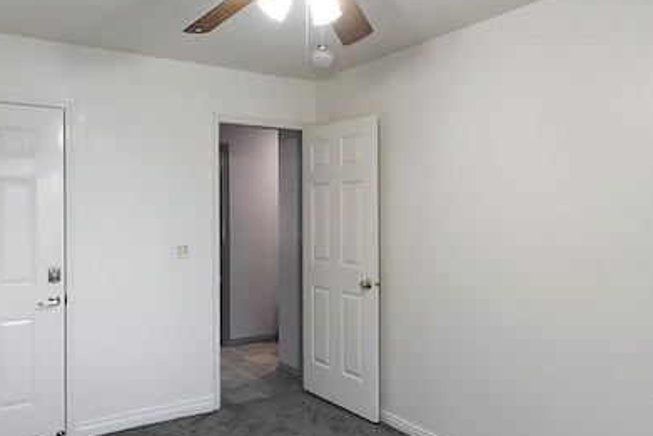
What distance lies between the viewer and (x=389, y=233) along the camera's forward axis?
11.0 feet

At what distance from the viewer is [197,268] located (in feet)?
11.0

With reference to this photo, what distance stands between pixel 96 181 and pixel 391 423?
236cm

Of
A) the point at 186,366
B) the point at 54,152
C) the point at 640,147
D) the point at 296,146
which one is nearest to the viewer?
the point at 640,147

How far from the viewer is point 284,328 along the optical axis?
4.44 meters

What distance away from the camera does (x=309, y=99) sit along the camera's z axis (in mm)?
3917

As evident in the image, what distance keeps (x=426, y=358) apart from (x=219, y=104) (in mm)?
2084

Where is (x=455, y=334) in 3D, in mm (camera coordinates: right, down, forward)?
(687, 645, 2980)

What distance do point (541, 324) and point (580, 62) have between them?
1.20 m

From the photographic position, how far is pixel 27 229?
269 centimetres

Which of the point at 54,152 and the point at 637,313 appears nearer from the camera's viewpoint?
the point at 637,313

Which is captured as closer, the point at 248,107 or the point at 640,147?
the point at 640,147

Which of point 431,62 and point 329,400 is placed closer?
point 431,62

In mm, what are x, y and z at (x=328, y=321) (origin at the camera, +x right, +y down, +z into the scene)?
(-7, 731, 3671)

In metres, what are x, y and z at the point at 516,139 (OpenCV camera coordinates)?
(0.91, -0.39, 2.70)

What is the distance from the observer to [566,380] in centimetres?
252

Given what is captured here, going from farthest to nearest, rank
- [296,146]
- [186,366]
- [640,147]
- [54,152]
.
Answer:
[296,146], [186,366], [54,152], [640,147]

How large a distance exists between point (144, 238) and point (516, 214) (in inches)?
83.5

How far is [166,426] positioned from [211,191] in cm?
154

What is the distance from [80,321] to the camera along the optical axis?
2864 mm

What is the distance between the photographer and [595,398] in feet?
7.94

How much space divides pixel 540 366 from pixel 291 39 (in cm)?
211

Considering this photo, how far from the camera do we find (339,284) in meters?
3.57
